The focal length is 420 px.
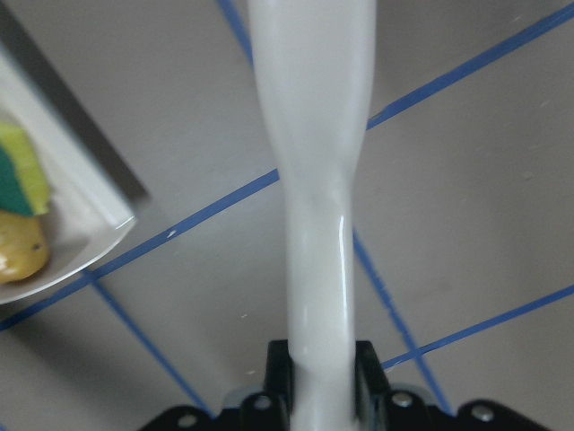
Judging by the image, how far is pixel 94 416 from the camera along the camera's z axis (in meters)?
0.486

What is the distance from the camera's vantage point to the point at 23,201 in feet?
1.125

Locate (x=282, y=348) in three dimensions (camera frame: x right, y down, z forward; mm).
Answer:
(-2, 47, 148)

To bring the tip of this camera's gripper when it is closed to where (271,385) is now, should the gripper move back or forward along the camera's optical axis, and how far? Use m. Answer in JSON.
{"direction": "back", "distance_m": 0.036}

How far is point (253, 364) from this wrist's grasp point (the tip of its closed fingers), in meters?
0.307

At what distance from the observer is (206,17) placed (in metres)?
0.305

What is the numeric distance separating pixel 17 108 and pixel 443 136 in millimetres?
345

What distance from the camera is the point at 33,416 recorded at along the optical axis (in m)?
0.489

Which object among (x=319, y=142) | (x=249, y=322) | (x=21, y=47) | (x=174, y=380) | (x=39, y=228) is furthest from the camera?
(x=174, y=380)

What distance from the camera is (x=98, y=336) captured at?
435 millimetres

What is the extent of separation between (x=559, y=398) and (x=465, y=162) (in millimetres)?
309

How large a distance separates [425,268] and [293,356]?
0.933 ft

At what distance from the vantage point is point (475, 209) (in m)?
0.364

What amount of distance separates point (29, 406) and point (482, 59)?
587 millimetres

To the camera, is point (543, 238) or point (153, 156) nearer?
point (153, 156)

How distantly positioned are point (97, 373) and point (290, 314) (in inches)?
15.99

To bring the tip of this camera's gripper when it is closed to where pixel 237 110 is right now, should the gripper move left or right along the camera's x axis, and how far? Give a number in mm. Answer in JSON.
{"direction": "left", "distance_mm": 53}

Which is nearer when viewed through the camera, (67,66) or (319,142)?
(319,142)

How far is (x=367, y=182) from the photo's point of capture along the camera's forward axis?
35.6cm

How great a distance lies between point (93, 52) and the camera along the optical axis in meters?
0.317

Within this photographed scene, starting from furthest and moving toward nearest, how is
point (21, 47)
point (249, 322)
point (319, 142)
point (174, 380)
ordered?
point (174, 380), point (249, 322), point (21, 47), point (319, 142)

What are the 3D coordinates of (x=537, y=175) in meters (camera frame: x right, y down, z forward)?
(0.210, -0.035, 0.350)

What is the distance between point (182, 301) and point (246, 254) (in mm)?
85

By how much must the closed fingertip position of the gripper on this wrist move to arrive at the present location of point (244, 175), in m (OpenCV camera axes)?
(-0.050, -0.093, 0.196)

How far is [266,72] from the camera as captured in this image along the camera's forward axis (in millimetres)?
128

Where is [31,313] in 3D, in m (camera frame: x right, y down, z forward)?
(-0.263, 0.099, 0.425)

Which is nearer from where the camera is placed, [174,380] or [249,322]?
[249,322]
